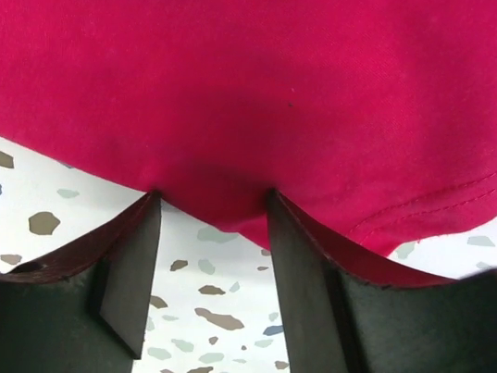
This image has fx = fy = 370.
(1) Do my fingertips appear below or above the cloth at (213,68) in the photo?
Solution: Below.
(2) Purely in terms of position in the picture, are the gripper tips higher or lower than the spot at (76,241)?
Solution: Higher.
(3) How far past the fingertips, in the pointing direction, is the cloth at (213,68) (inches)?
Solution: Approx. 0.6in.
